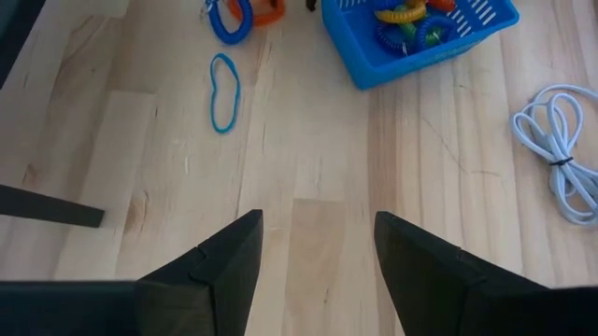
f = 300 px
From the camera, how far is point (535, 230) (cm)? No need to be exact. 28 centimetres.
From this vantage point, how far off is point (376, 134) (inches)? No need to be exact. 11 inches.
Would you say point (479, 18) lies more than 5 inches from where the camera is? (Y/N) Y.
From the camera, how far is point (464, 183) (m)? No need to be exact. 0.28 metres.
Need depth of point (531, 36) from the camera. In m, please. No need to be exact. 0.33 metres.
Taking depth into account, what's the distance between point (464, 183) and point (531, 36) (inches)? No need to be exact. 8 inches.
